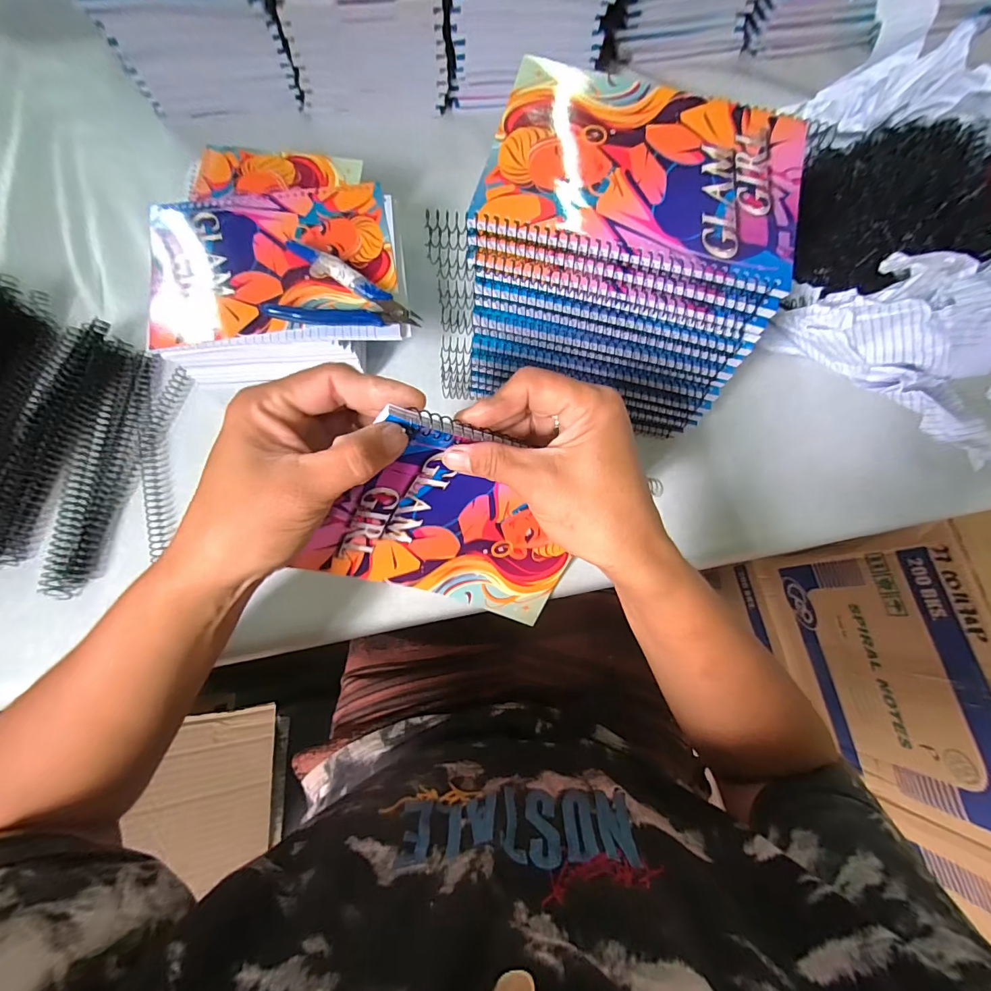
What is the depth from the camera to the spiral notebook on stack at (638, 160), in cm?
27.8
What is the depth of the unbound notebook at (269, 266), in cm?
36.8
